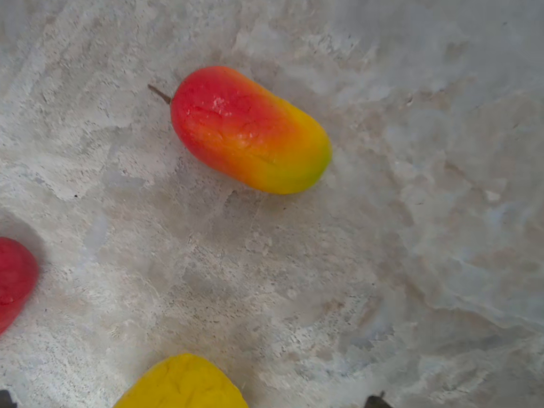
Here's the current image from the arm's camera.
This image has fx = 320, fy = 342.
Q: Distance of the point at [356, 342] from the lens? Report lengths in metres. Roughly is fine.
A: Looks like 0.18 m.
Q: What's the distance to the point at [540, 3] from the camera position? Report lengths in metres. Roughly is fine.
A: 0.23 m.
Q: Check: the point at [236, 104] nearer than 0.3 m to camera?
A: Yes
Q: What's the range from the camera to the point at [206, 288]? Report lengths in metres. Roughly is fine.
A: Approximately 0.17 m.
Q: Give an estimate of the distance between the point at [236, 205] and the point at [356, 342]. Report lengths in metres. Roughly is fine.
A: roughly 0.09 m
